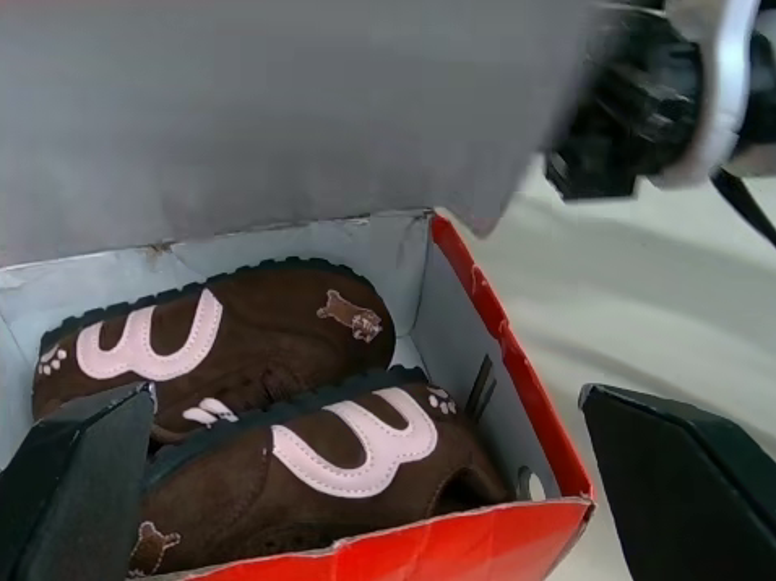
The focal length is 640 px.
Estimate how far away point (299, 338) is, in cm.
25.6
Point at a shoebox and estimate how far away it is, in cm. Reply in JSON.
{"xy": [456, 563], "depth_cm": 19.8}
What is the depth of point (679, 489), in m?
0.077
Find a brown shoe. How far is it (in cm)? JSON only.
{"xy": [241, 341], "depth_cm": 25.2}
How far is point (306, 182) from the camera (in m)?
0.237
